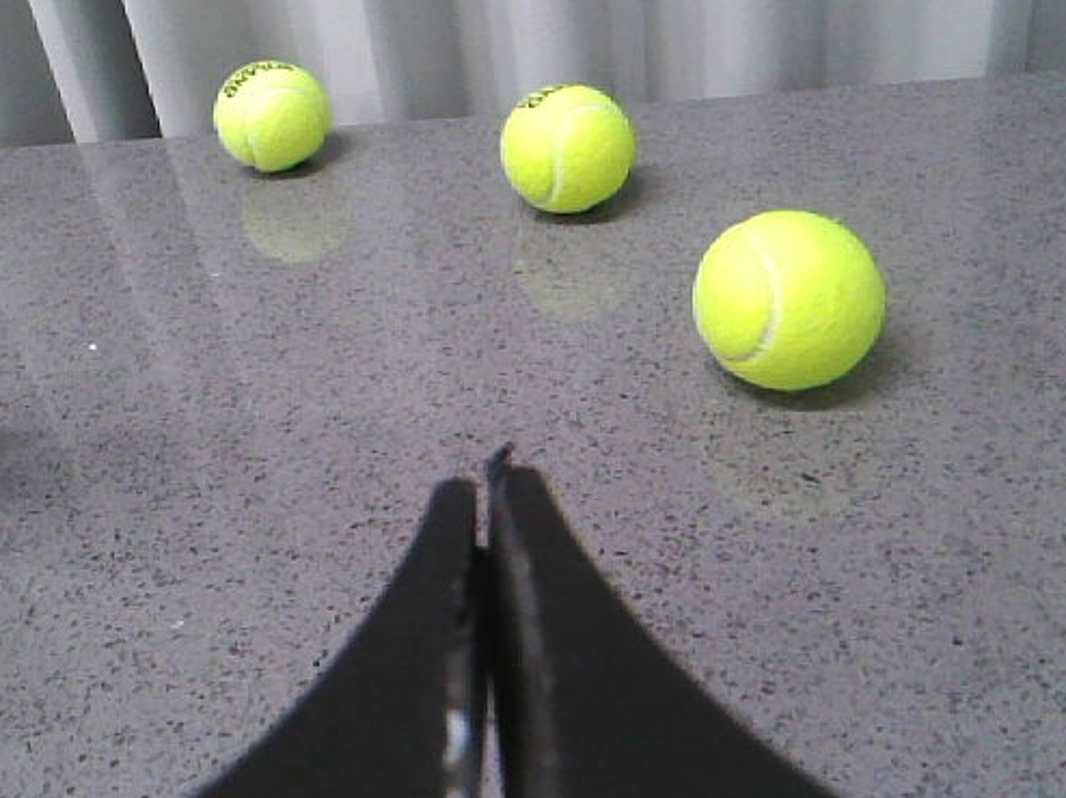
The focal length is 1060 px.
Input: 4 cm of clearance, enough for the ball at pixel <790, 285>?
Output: no
